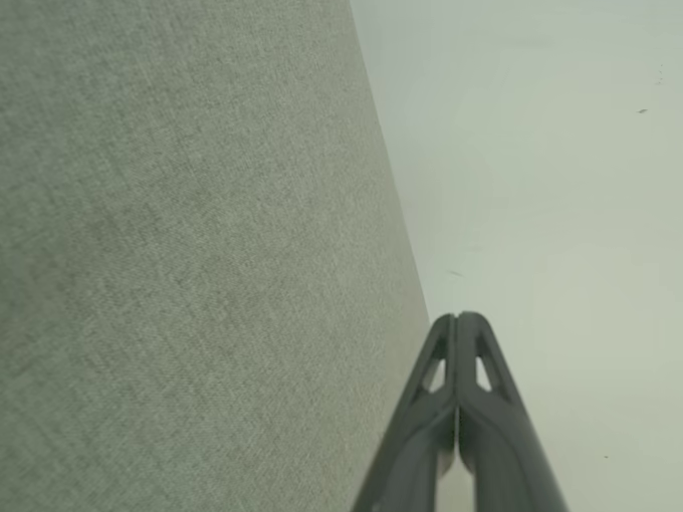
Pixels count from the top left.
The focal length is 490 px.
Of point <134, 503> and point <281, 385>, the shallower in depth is point <134, 503>.
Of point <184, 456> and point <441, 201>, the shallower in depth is point <184, 456>.
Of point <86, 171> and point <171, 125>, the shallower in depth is point <86, 171>.
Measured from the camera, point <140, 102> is 20.0 centimeters away.
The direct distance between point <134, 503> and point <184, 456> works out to 2.5 centimeters.
